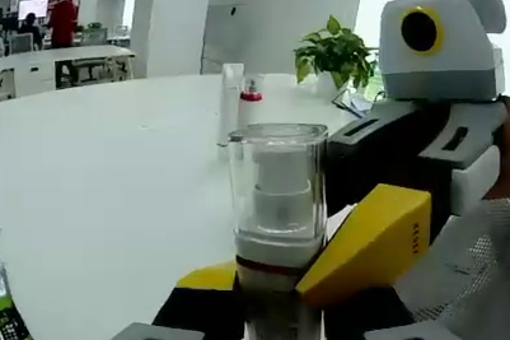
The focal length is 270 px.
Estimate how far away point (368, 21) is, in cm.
239.0
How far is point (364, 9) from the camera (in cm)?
238.8
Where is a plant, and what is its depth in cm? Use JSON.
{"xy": [335, 51], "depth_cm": 105.5}
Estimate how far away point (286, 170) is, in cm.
7.5
